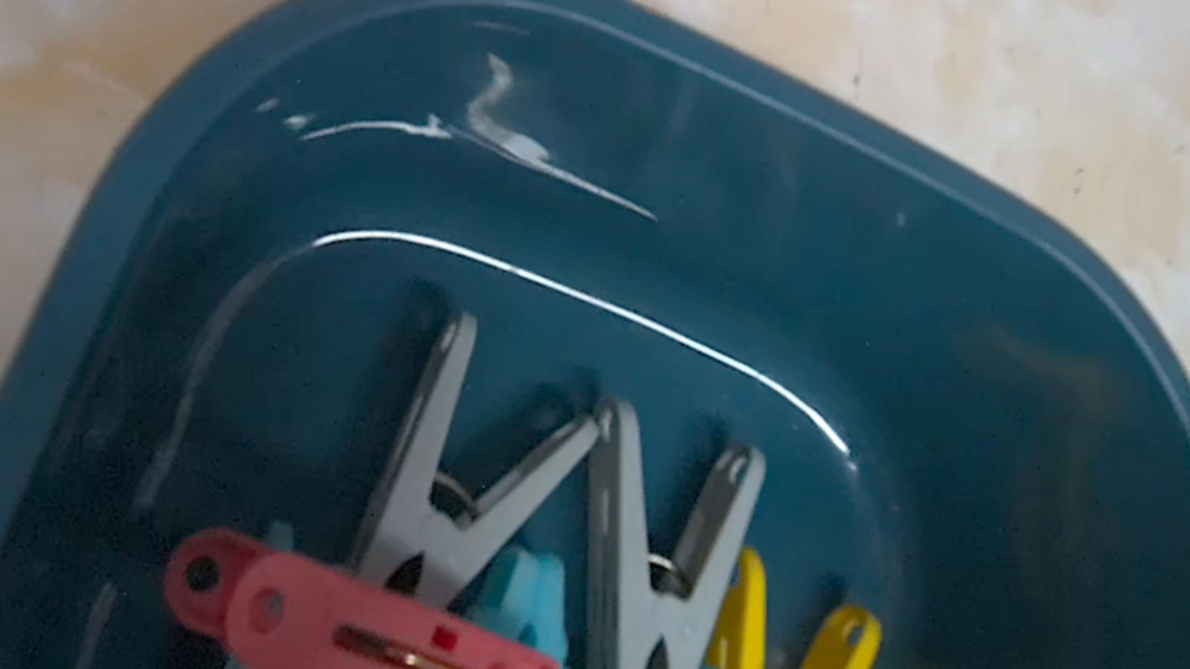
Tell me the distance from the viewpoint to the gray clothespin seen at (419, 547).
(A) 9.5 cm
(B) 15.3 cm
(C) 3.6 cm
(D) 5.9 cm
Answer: (B)
